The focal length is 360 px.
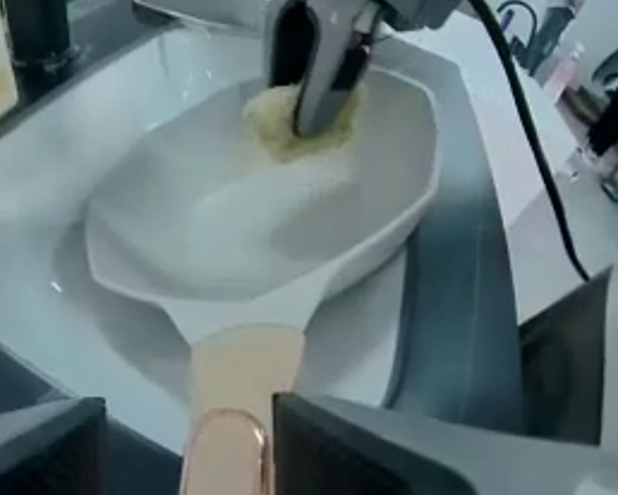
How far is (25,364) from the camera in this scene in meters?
0.123

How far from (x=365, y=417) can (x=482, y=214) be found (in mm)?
276

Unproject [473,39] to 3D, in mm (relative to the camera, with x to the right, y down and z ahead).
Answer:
(869, -985, 1678)

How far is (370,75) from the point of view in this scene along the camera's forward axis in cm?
30.7

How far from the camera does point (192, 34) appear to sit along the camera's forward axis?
0.376 metres

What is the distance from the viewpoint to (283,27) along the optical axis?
253 millimetres

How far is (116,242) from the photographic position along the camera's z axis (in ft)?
0.940

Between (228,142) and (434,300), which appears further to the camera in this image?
(228,142)

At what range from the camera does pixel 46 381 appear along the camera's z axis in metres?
0.124

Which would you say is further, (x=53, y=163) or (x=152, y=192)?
(x=152, y=192)

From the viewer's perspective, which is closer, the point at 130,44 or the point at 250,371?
the point at 250,371

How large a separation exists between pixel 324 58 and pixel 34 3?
236 millimetres

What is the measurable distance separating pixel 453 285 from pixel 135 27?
0.411 metres

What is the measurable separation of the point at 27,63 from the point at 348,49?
0.271m

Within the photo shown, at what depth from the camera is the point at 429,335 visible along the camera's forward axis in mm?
224

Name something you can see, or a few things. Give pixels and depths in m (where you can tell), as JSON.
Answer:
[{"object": "pan", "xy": [267, 202]}, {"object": "white sink", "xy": [3, 230], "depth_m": 0.200}]

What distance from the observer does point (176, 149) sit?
0.378m

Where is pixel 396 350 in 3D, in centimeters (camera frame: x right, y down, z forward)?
(5.1, 5.8, 21.2)
